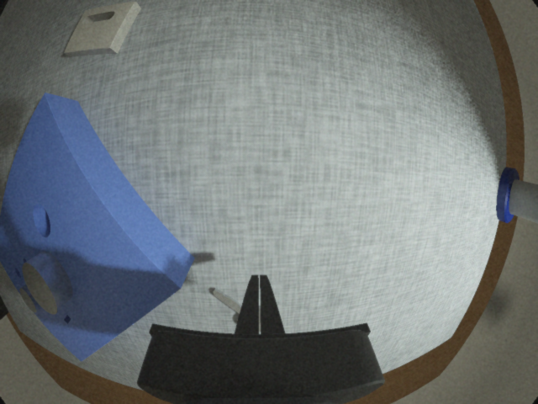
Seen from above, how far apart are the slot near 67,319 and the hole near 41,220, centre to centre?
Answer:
10 centimeters
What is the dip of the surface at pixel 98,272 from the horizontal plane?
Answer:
0°
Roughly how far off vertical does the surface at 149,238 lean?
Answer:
0°
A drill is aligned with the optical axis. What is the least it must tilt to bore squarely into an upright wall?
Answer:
76°
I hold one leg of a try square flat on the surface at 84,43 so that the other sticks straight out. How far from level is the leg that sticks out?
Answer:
90°
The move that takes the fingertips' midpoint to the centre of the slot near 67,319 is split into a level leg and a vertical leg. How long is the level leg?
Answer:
19 centimeters
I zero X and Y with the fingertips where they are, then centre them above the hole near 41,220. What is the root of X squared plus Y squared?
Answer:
16 centimeters
